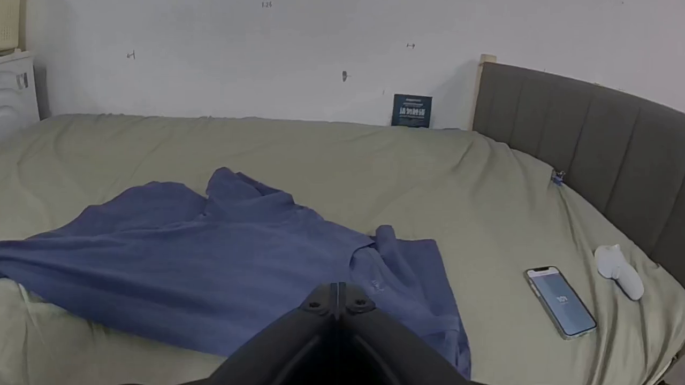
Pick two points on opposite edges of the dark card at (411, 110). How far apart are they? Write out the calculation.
Physical size ≈ 18.1 cm
Edge pixels: (392, 109), (431, 113)
Apparent size = √((431 − 392)² + (113 − 109)²) = 39 px
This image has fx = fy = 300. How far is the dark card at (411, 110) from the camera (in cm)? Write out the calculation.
Depth = focal length × physical size ÷ apparent size = 300 × 18.1 ÷ 39 = 139.2 cm
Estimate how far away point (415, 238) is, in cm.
47.5
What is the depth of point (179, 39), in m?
1.14
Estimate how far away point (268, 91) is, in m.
1.26
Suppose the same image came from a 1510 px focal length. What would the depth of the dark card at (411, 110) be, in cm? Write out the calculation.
Depth = focal length × physical size ÷ apparent size = 1510 × 18.1 ÷ 39 = 700.8 cm
